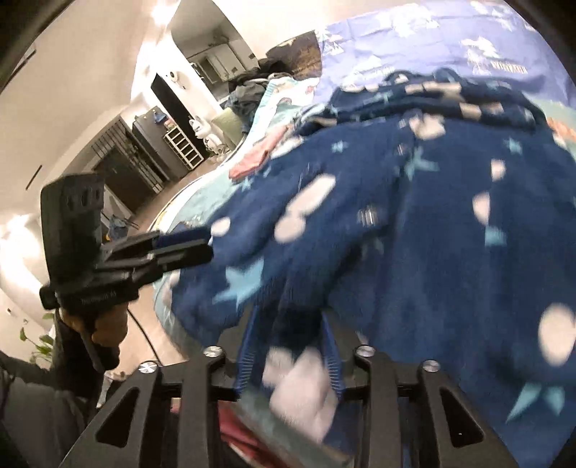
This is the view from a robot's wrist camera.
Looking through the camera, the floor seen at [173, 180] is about 152 in away.
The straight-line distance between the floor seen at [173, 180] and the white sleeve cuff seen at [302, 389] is 186 in.
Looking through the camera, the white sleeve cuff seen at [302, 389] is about 4 in away.
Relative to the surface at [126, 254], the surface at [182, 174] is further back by 139 in.
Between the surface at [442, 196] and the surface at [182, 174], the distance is 175 in.
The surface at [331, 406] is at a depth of 4 in.
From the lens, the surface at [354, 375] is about 3 in away.
